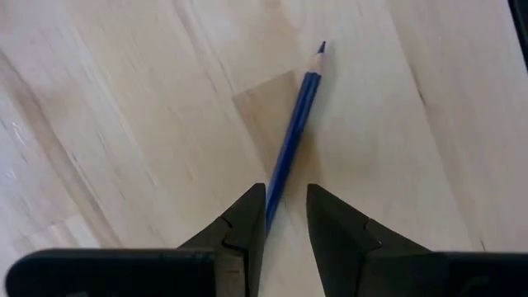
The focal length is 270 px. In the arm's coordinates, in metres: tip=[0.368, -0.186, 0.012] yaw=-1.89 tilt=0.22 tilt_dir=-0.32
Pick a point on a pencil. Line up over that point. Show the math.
Pencil: at (312, 77)
Spot straight below the gripper: (287, 185)
Gap right in the picture ~ 0.011 m
Gap up in the picture ~ 0.050 m
Picture right, in the arm's axes = (cos(yaw), sin(yaw)) = (cos(-1.89), sin(-1.89)) = (-0.314, -0.949)
Picture up, in the arm's axes = (-sin(yaw), cos(yaw)) = (0.949, -0.314)
Move = gap right * picture right + gap up * picture up = 0.011 * (-0.314, -0.949) + 0.050 * (0.949, -0.314) = (0.044, -0.026) m
Target = tip + move = (0.368, -0.186) + (0.044, -0.026) = (0.412, -0.212) m
Distance to move = sqrt(0.044**2 + (-0.026)**2) = 0.051 m
Lined up to begin with (within 0.02 m)? 0.051 >= 0.02, so no
